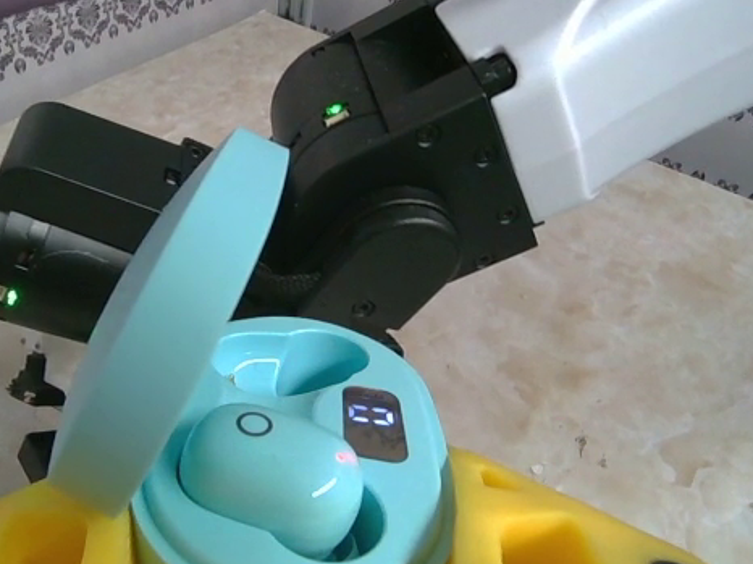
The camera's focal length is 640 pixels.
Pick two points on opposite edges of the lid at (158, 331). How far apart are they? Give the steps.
Actual size ≈ 4.8 cm
Edge pixels: (76, 498), (256, 136)
Size in pixels = sqrt((256 - 76)^2 + (498 - 136)^2) = 404 px
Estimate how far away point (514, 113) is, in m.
0.15
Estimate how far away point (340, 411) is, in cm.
8.6
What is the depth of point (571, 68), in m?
0.15
